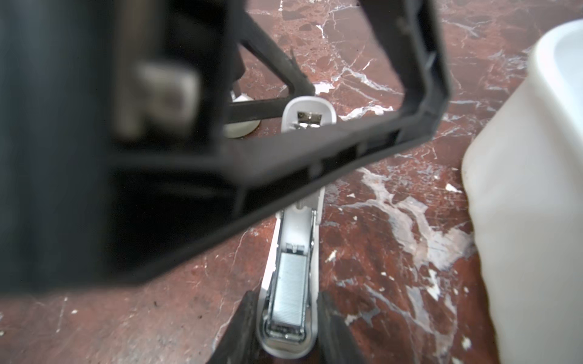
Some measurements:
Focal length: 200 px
Measured from the camera, point column 256, row 38 is 100 mm away.
From the camera's viewpoint, the farther of point column 332, row 353 and point column 385, row 283 is point column 385, row 283.
In this image, the depth of point column 395, row 162 is roughly 136 mm.
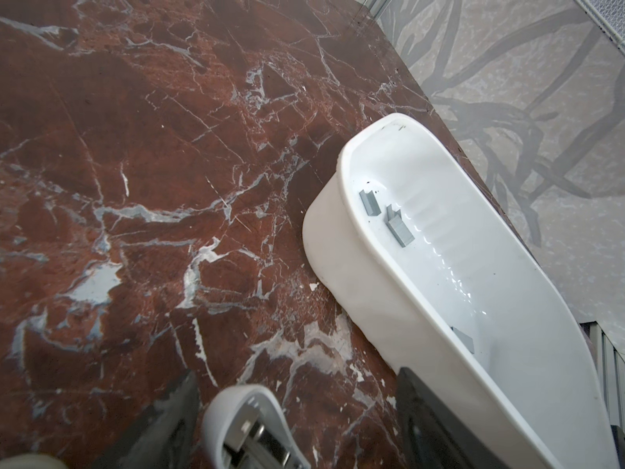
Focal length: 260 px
Measured from the camera, the marble table at column 105, row 171 is 133 mm away.
From the camera's viewpoint, the farther of point column 527, row 97 and the white tray at column 344, row 280 is point column 527, row 97.
In this image, the depth of point column 24, row 347 is roughly 92 mm.
